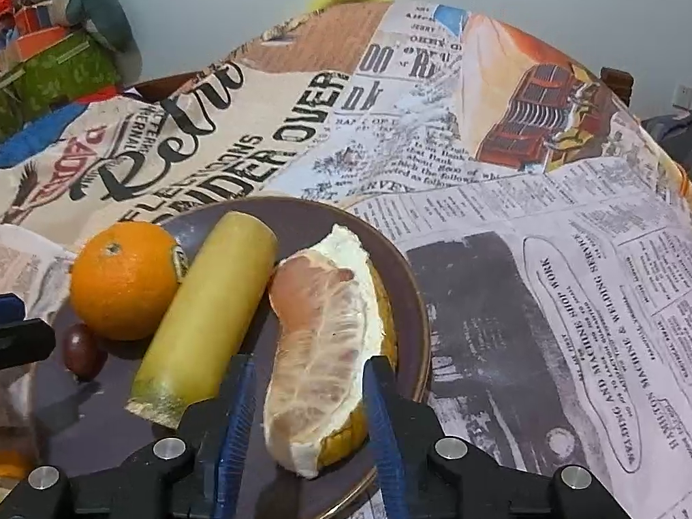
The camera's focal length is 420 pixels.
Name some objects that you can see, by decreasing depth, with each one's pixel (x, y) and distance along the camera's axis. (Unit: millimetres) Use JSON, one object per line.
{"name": "green box", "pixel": [77, 67], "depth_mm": 1297}
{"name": "red box", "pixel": [28, 45], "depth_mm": 1109}
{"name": "orange fruit", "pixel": [124, 280], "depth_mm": 180}
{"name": "yellow-green cylindrical fruit piece", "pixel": [208, 319], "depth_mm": 171}
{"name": "peeled pomelo wedge", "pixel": [330, 304], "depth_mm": 171}

